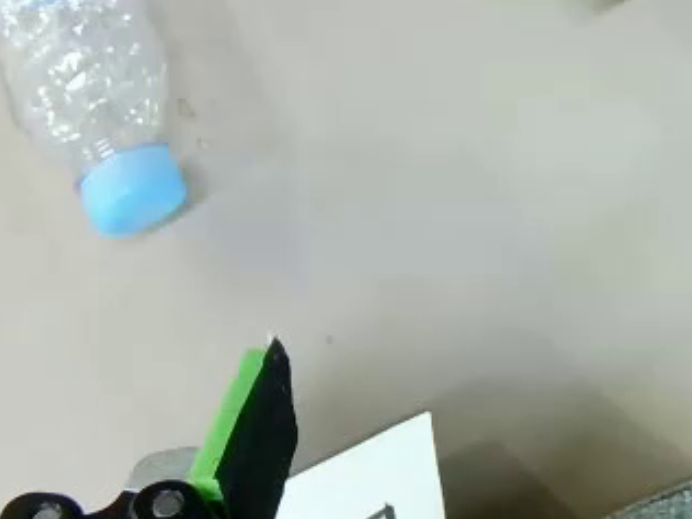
Q: Is pixel (482,66) less than 400 mm away from where the picture was taken?
A: Yes.
Q: What distance separates pixel (454,224) from the camera?
A: About 242 mm.
Q: How far does pixel (303,309) sit from pixel (504,281)?
A: About 65 mm.
Q: How far away does pixel (504,281) sit from the point where this was shot?
A: About 237 mm.
Q: depth from camera for pixel (222,136)
A: About 263 mm.
Q: Depth of pixel (303,309) from the viewer?
A: About 255 mm.
Q: Report the depth value at pixel (211,42).
A: About 265 mm.
